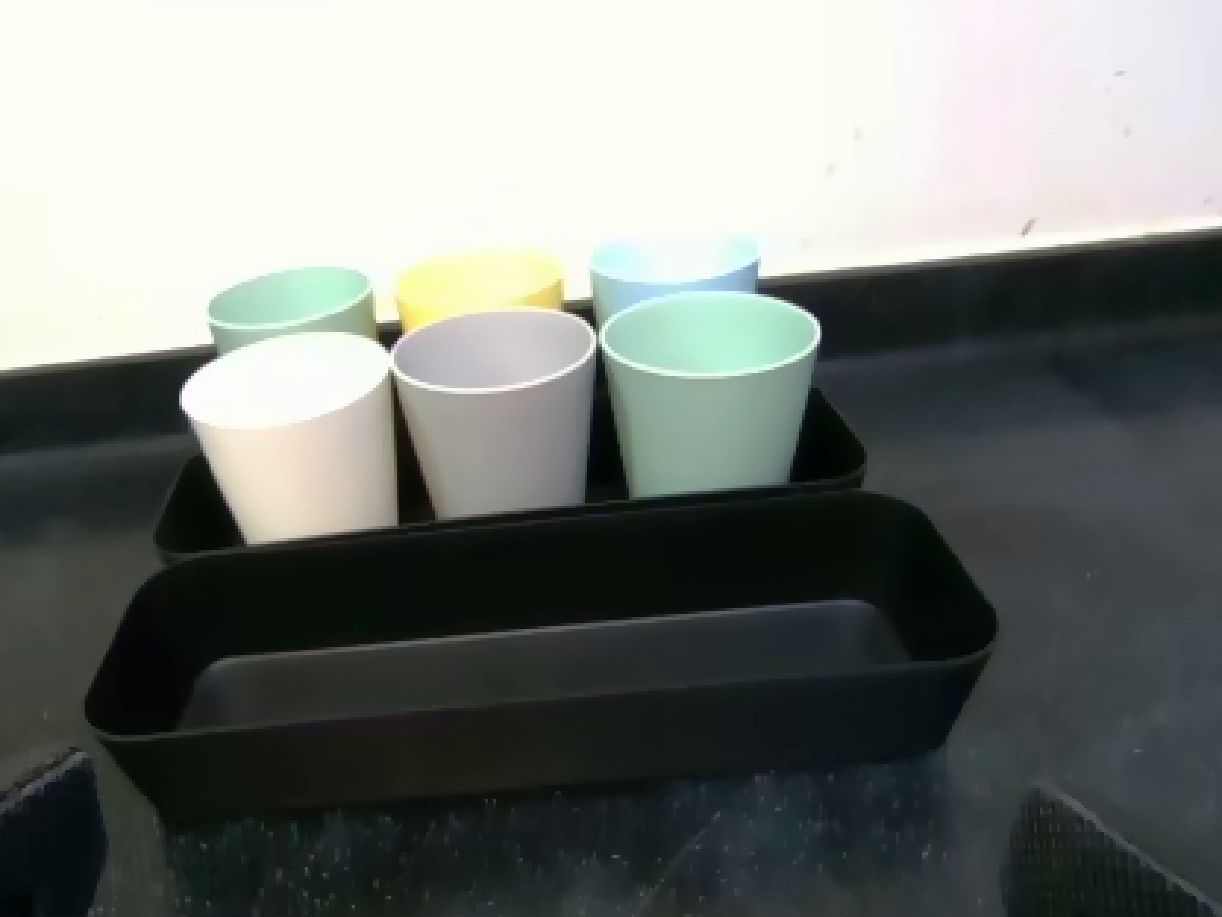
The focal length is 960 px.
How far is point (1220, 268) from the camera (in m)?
0.48
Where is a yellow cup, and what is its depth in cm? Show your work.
Pixel: (474, 280)
Edge pixels: (396, 298), (559, 272)
Span in pixels = √((559 - 396)² + (298 - 272)²) = 165 px
Actual span ≈ 7.2 cm
Depth = focal length × actual span / span in pixels = 960 × 7.2 / 165 = 41.9 cm
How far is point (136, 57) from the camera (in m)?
0.41
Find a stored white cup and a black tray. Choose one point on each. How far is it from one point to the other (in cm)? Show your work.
Stored white cup: pixel (298, 471), depth ≈ 32.7 cm
Black tray: pixel (735, 633), depth ≈ 32.8 cm
Gap across the image ≈ 16.0 cm
Depth gap = 32.8 - 32.7 = 0.1 cm
Distance = √(gap across the image² + depth gap²) = √(16.0² + 0.1²) = 16.0 cm
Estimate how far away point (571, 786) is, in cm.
27.8
